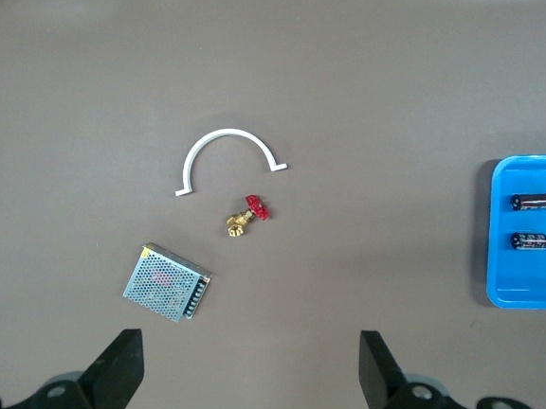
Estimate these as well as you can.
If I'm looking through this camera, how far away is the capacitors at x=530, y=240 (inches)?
24.4 in

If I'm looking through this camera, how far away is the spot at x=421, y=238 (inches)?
25.8 in

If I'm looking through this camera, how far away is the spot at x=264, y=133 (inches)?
25.7 in

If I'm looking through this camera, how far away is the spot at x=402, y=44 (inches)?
25.0 in

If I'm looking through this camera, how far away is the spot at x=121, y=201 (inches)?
26.5 in

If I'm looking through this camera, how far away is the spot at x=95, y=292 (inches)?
27.0 in

